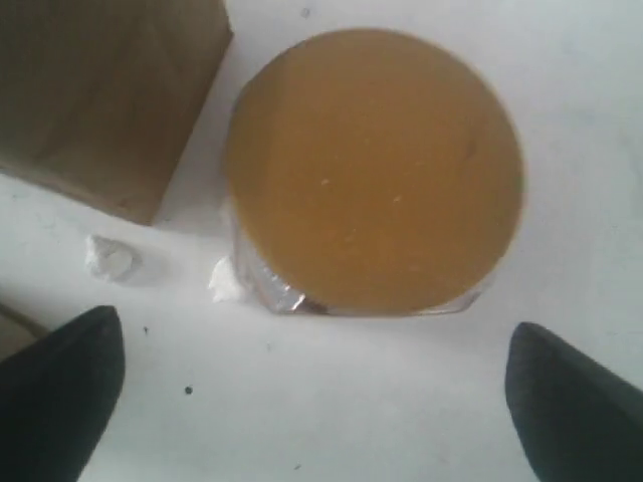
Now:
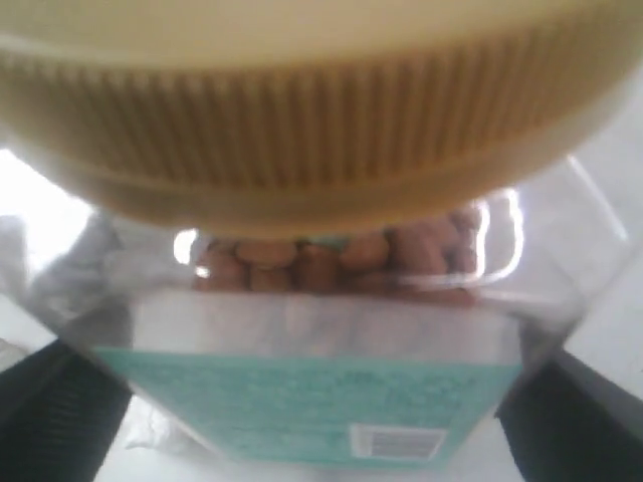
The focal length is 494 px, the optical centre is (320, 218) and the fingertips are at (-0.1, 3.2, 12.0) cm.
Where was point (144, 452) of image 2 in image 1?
[225, 305]
